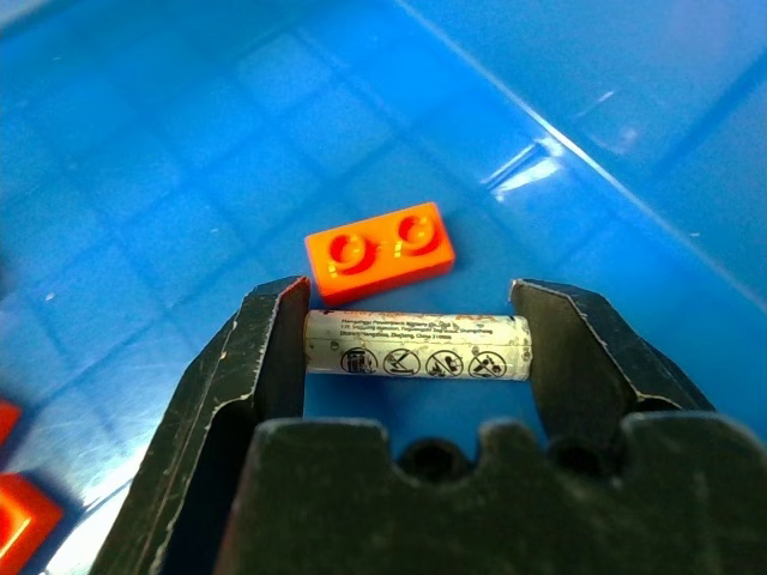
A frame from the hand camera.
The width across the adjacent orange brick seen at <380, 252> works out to 0.7 inches.
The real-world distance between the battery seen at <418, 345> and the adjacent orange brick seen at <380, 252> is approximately 0.9 inches.
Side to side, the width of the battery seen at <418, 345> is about 0.6 inches.
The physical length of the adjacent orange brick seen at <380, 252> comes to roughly 1.3 inches.
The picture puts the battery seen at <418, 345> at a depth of 4.1 inches.
